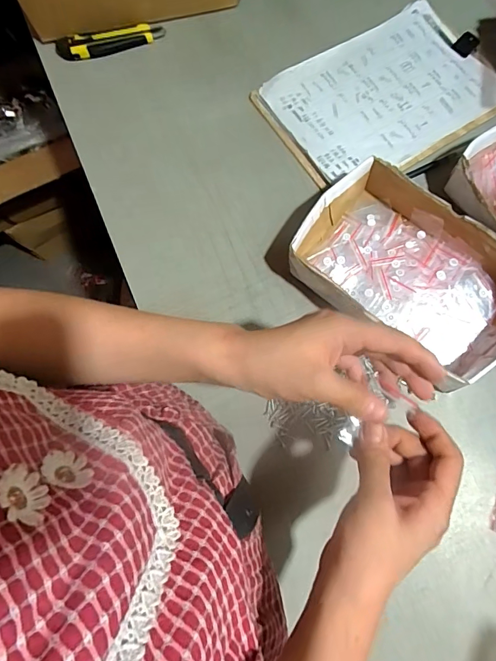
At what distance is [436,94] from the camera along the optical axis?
52.4 centimetres

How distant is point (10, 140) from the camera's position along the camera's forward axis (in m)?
1.053

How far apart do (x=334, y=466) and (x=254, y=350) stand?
0.219m

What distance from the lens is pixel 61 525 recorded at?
8.39 inches

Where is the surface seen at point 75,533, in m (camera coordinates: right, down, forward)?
(-0.081, 0.097, 0.215)

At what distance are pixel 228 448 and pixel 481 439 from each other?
10.97 inches

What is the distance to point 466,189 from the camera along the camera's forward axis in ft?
1.497

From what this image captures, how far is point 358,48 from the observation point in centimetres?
55.5

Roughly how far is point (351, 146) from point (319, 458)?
39.4 centimetres

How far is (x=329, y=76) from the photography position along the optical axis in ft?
1.798

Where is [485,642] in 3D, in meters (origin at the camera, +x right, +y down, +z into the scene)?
(0.233, 0.303, 0.397)

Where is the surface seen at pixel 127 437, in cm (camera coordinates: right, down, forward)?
(-7.1, 6.4, 26.5)

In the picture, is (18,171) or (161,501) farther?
(18,171)

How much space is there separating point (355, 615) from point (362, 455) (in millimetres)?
97

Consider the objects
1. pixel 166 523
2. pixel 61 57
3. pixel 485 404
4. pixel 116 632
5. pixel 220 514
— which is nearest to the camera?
pixel 116 632

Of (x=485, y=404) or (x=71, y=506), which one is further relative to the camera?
(x=485, y=404)

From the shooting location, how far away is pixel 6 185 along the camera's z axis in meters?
1.053

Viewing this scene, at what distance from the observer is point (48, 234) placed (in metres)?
1.334

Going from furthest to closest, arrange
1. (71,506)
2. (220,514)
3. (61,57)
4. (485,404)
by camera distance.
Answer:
1. (61,57)
2. (485,404)
3. (220,514)
4. (71,506)

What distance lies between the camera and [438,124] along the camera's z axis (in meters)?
0.517

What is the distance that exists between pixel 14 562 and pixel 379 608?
0.213 metres

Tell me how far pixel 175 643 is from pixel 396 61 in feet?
2.195

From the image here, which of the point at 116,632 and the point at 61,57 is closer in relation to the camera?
the point at 116,632
